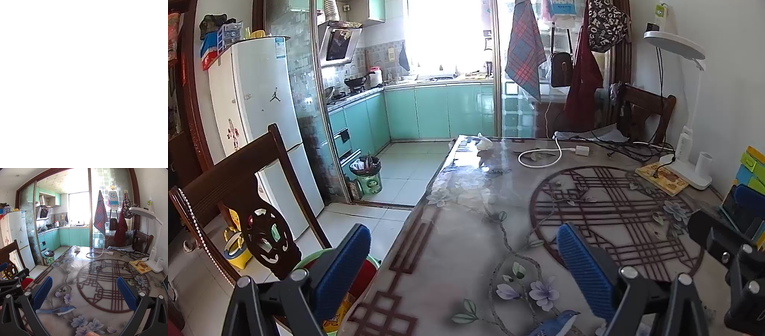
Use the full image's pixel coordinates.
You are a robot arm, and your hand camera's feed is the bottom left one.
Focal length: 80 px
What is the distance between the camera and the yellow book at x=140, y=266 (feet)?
1.5 ft

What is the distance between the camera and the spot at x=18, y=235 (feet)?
4.0 ft

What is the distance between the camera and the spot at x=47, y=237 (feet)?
7.6 ft

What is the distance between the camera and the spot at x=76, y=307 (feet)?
0.8 ft

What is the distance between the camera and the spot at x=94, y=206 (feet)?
3.6 ft

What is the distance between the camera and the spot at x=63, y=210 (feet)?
10.1 ft

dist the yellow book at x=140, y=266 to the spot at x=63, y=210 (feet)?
11.5 ft

